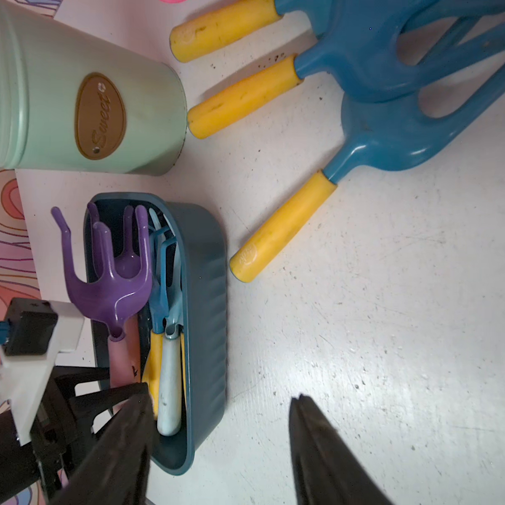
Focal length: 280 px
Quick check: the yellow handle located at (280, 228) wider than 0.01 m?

Yes

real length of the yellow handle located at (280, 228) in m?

0.098 m

